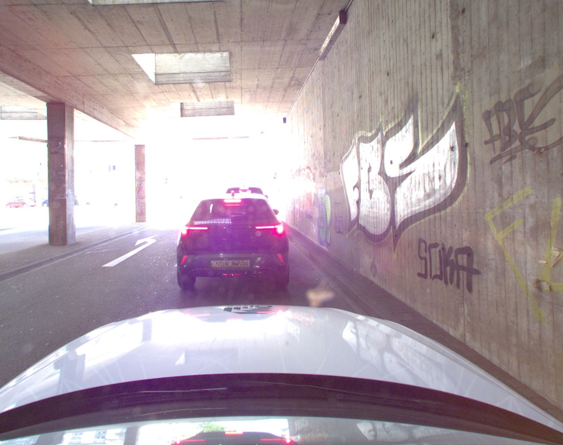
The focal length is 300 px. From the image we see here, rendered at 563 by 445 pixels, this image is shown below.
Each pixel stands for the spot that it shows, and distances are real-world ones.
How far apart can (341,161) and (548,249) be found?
14.0ft

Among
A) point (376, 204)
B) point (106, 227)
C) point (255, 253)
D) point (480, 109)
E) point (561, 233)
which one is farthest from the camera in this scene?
point (106, 227)

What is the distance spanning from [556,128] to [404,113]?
1.87m

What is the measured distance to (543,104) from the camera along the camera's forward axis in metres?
2.22

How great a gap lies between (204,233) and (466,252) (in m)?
3.16

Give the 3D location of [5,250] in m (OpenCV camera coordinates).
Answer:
(-7.77, 0.80, 7.57)

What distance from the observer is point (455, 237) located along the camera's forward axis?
316cm

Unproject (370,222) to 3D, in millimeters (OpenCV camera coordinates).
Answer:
(1390, -26, 5070)

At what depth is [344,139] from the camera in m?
6.03

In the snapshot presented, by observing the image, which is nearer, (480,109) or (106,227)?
(480,109)

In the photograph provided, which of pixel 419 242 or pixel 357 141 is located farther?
pixel 357 141

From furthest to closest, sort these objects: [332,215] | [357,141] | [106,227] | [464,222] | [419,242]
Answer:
[106,227] → [332,215] → [357,141] → [419,242] → [464,222]

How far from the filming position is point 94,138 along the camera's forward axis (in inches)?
604

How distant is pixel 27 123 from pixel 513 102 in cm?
1636

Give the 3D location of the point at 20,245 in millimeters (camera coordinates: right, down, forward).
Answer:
(-8091, 736, 8385)

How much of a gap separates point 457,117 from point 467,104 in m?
0.14

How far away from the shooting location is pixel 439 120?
3209mm

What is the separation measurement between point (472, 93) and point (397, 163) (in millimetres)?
1422

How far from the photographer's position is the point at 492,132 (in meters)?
2.63

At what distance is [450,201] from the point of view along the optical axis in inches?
125

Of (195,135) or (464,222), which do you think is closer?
(464,222)

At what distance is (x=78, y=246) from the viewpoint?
7854mm

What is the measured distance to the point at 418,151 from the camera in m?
3.62
